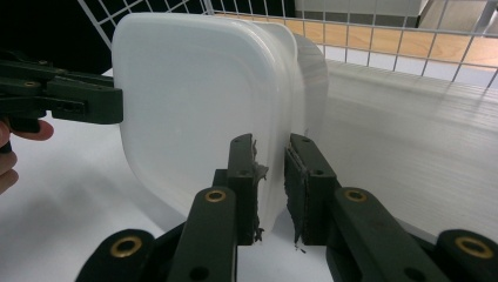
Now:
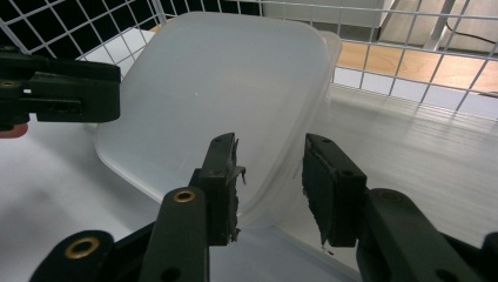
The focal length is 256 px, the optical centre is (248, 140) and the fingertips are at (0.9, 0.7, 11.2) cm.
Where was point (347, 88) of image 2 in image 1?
[381, 71]
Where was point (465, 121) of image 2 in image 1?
[495, 97]
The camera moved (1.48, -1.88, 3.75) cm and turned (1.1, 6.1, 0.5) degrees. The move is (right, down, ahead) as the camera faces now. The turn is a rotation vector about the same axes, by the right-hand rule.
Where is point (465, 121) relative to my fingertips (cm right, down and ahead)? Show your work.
Match in image 1: (495, 97)
Lens distortion: small
Without the rotation = (495, 97) rotated by (-1.1, -6.1, -0.5) degrees = (446, 104)
Parallax in x = 446 - 465 = -19 px
Pixels from centre = 446 - 248 = 198 px
Depth = (focal length * move right - pixels from centre * move ahead) / parallax = (256 * 1.48 - 198 * 3.75) / (-19) = (378.88 - 742.5) / (-19) = -363.62 / (-19) = 19.1 cm
Right of the camera ~ 16.4 cm
Down from the camera ~ -1.4 cm
From the fingertips = (right, down, depth) - fingertips = (16.4, -1.4, 19.1) - (0.9, 0.7, 11.2) = (15.5, -2.1, 7.9) cm
Between the fingers? no
